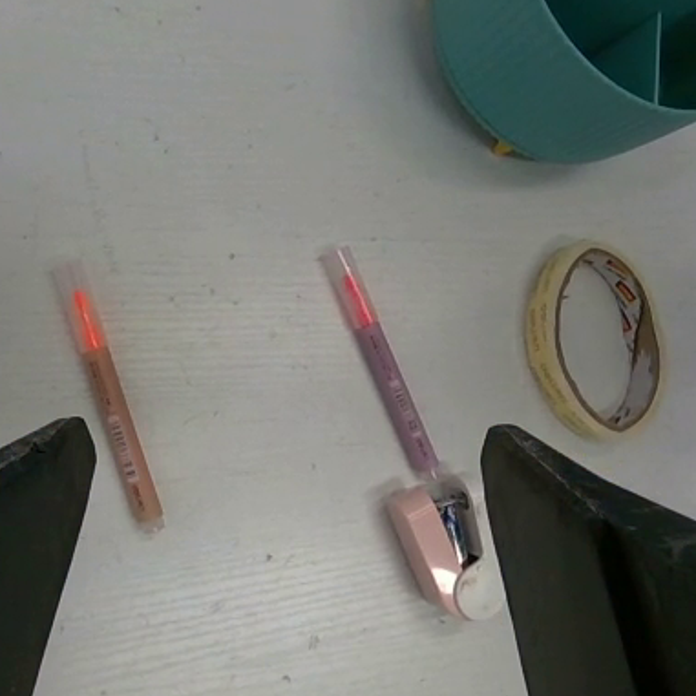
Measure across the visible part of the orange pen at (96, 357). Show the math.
True size ~ 12.1 cm
Edge pixels: (65, 263), (154, 530)
Apparent size = sqrt((154 - 65)**2 + (530 - 263)**2) = 281 px
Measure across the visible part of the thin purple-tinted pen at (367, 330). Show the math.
True size ~ 11.7 cm
Edge pixels: (334, 251), (428, 475)
Apparent size = sqrt((428 - 334)**2 + (475 - 251)**2) = 243 px
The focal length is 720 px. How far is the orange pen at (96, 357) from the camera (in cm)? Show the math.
Distance from the camera = focal length * true size / apparent size = 720 * 12.1 / 281 = 31.0 cm
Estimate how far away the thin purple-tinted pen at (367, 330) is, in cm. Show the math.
Distance from the camera = focal length * true size / apparent size = 720 * 11.7 / 243 = 34.7 cm
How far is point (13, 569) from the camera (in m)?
0.113
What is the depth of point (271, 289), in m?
0.336
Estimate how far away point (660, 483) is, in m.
0.399
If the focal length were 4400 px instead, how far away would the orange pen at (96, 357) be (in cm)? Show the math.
Distance from the camera = focal length * true size / apparent size = 4400 * 12.1 / 281 = 189.5 cm
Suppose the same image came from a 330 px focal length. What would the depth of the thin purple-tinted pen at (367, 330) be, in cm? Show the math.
Distance from the camera = focal length * true size / apparent size = 330 * 11.7 / 243 = 15.9 cm
